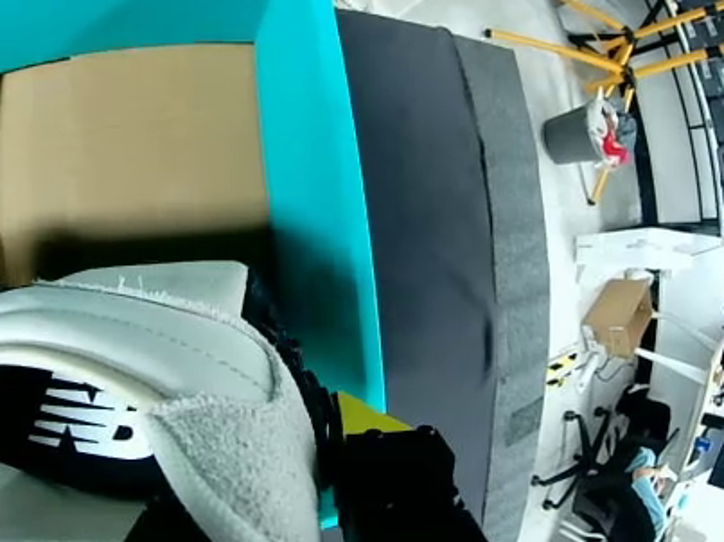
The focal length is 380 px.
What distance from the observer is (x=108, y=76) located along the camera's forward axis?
198mm

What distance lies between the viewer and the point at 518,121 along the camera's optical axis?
0.38 meters

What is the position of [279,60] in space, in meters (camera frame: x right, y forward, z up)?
(-0.045, 0.193, 0.124)

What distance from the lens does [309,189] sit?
0.18 meters

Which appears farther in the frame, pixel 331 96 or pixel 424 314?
pixel 424 314

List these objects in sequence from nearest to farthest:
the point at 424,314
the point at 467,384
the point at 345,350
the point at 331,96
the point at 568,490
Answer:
the point at 331,96
the point at 345,350
the point at 424,314
the point at 467,384
the point at 568,490

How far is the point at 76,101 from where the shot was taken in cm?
19.0

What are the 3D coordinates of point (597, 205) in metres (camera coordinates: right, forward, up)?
(1.273, 1.720, 0.327)

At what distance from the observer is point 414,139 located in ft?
1.04

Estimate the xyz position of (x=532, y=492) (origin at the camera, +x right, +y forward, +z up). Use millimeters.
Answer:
(989, 1684, -1220)

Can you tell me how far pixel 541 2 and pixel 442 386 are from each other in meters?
2.26

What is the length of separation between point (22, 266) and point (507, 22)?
197.3cm

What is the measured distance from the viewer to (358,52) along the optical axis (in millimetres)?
290

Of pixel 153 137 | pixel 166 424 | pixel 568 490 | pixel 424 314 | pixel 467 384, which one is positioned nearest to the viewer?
pixel 166 424

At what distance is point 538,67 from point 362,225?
1.88 m

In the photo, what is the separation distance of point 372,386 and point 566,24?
2.41 m

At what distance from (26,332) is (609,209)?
231.4 cm

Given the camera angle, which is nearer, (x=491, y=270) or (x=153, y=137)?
(x=153, y=137)

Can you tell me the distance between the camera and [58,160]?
189 millimetres

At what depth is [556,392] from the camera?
1.65 metres

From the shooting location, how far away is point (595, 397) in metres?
1.86

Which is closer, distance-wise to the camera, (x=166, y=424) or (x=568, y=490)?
(x=166, y=424)
